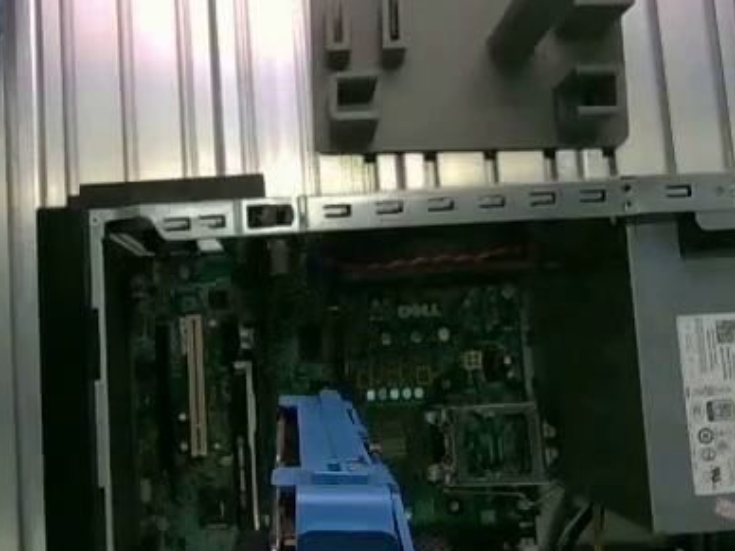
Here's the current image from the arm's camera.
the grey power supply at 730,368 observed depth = 34.6cm
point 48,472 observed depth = 29.9cm
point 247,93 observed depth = 50.0cm
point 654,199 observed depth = 33.7cm
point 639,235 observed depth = 34.9cm
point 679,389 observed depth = 34.4cm
